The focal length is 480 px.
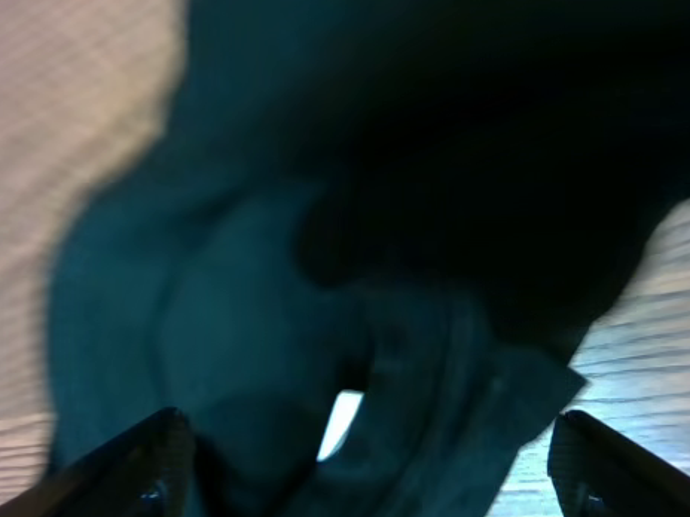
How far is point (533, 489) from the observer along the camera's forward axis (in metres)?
0.18

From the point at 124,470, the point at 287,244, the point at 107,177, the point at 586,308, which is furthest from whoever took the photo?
the point at 107,177

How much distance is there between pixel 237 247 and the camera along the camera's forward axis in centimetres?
18.3

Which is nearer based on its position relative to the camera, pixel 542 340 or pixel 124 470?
pixel 124 470

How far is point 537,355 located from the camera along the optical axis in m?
0.16

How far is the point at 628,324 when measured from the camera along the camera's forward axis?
15.3cm

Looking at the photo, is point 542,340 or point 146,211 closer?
point 542,340

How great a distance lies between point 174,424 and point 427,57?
4.78 inches

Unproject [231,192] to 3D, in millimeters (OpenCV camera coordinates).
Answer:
(-41, -24, 179)

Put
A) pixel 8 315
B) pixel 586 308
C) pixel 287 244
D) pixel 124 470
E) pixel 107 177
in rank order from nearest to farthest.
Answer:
pixel 124 470, pixel 586 308, pixel 287 244, pixel 107 177, pixel 8 315

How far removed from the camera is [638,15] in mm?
125

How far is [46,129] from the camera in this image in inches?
7.83

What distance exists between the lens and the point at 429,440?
0.18 m

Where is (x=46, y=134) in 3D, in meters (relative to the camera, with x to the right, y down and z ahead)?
(-0.120, -0.050, 0.200)

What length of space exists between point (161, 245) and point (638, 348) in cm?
17.9

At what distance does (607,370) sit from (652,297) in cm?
2.9

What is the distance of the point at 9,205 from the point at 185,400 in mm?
115

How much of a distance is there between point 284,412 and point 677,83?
0.567 ft

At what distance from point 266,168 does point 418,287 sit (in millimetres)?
68

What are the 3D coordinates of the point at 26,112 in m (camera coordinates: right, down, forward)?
(-0.128, -0.059, 0.199)

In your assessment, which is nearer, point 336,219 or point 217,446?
point 336,219

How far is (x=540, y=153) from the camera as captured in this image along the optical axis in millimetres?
143

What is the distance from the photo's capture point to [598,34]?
0.423ft
